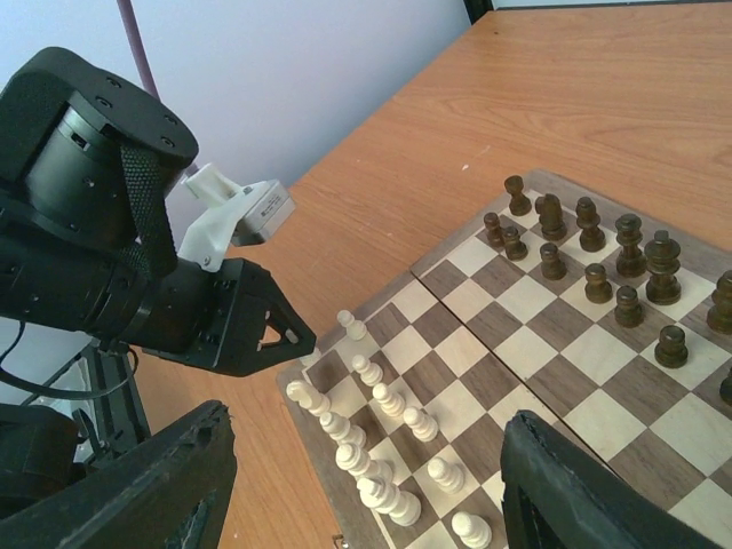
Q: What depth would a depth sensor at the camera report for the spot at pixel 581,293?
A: ~294 millimeters
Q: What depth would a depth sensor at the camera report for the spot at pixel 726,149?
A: ~339 millimeters
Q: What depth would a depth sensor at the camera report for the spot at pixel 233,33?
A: ~559 millimeters
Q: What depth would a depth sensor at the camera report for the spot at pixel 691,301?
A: ~259 millimeters
